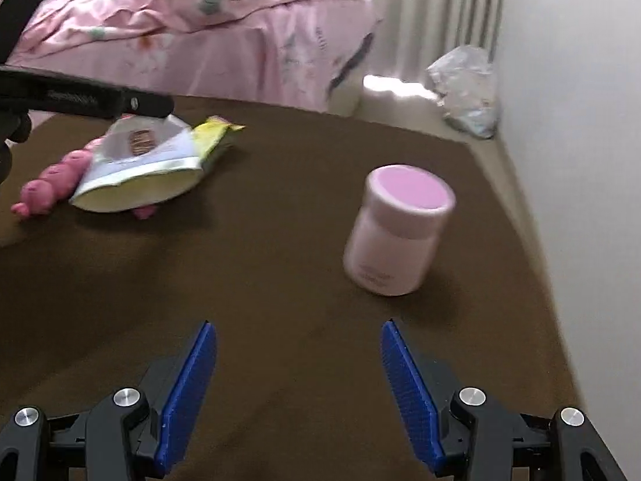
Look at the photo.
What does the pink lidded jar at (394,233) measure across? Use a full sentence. To fit around the pink lidded jar at (394,233), the fingers should spread 5.1 cm.
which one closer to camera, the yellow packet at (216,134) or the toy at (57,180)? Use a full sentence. In this photo, of the yellow packet at (216,134) and the toy at (57,180), the one closer to the camera is the toy.
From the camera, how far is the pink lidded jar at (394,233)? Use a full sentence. The pink lidded jar at (394,233) lies at roughly 19.2 cm from the camera.
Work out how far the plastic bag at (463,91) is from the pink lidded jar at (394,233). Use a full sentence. The plastic bag at (463,91) and the pink lidded jar at (394,233) sit about 162.0 cm from each other.
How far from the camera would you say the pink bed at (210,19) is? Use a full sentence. Along the camera's viewing axis, the pink bed at (210,19) is 41.7 cm out.
